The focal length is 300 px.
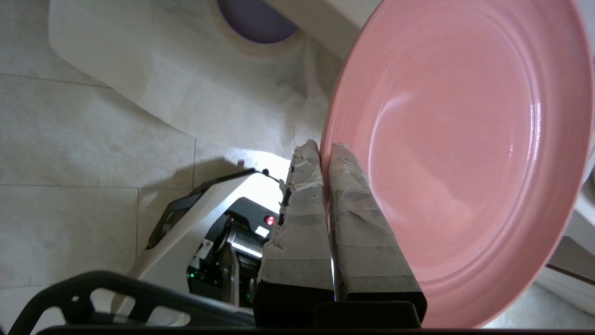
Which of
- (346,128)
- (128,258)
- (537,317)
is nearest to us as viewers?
(346,128)

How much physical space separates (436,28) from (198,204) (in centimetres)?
86.0

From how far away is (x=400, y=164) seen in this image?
0.575 ft

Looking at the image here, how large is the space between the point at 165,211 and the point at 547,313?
2.48 meters

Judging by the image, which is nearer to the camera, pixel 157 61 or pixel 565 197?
pixel 565 197

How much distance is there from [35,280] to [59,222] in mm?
209

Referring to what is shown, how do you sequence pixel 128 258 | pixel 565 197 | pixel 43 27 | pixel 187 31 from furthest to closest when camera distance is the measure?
pixel 128 258 > pixel 43 27 > pixel 187 31 > pixel 565 197

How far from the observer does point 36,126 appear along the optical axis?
93.5 centimetres

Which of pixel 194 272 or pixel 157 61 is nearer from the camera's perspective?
pixel 157 61

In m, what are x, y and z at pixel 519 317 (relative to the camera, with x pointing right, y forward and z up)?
(1.405, 1.899, -0.930)

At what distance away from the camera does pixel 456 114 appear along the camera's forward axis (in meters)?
0.18

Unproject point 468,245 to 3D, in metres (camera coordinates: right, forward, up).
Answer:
(0.113, 0.199, -0.050)

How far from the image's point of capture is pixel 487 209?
0.20 metres

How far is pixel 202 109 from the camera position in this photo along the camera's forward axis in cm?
72.6

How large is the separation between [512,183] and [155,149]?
1.08m

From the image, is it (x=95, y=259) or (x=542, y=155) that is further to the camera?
(x=95, y=259)

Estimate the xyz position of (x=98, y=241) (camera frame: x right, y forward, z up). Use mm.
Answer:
(-690, 1037, -246)

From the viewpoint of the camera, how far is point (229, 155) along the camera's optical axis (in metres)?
1.15

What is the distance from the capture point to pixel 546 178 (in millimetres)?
200

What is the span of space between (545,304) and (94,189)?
8.680ft

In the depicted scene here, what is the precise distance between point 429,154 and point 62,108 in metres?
1.14

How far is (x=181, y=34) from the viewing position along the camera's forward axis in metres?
0.64

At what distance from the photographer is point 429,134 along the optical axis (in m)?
0.18
